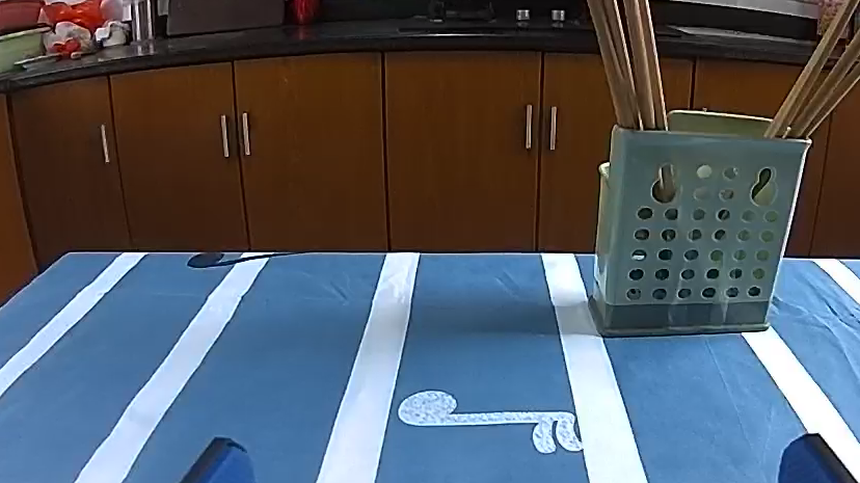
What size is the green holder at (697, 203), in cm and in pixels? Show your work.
Real size ≈ 16.0 cm
Opposite edges: (691, 333), (708, 112)
Size in pixels = √((708 − 691)² + (333 − 112)²) = 222 px
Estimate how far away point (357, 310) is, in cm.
46.3
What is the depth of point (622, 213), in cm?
40.5
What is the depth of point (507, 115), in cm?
154.6
